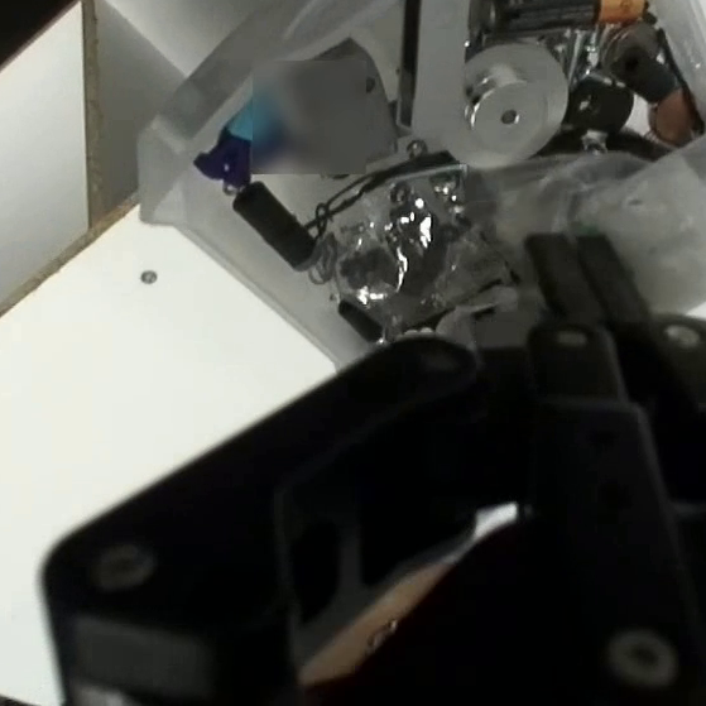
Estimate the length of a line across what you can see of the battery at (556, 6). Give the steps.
True span ≈ 5.1 cm
Edges: (482, 12), (646, 0)
Span in the image = √((646 - 482)² + (12 - 0)²) = 164 px
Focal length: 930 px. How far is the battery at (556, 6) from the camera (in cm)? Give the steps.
Depth = focal length · true span / span in the image = 930 · 5.1 / 164 = 28.9 cm
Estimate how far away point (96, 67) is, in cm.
55.9
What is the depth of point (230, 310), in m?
0.471
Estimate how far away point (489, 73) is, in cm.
28.5
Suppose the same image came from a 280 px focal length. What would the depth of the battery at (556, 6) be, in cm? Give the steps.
Depth = focal length · true span / span in the image = 280 · 5.1 / 164 = 8.7 cm
